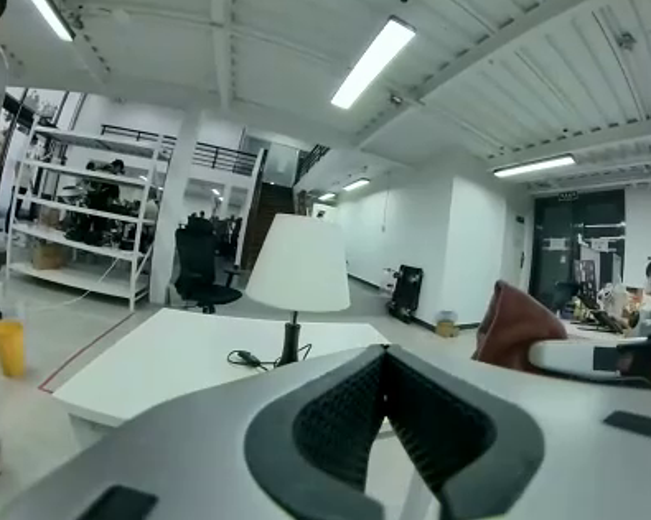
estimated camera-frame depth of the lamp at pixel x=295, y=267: 46.5 centimeters
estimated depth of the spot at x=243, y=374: 57.2 centimeters
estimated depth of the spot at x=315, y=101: 286.8 centimeters
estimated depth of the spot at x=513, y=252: 369.8 centimeters
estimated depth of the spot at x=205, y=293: 242.1 centimeters
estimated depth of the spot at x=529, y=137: 232.6 centimeters
